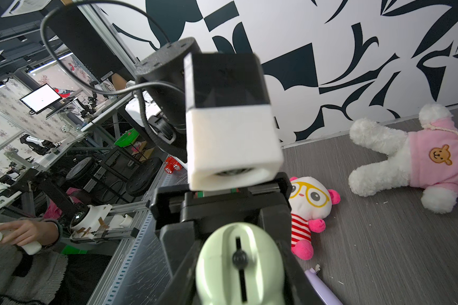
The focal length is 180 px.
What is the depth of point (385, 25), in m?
0.46
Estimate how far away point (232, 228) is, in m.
0.08
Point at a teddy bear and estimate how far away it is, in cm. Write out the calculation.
Pixel: (440, 160)
Opposite edges: (428, 104), (428, 208)
Size in pixels = 208 - 104 = 104 px
Real size ≈ 21.0 cm
Distance = focal length * real size / size in pixels = 180 * 21.0 / 104 = 36.3 cm
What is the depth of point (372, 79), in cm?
54.7
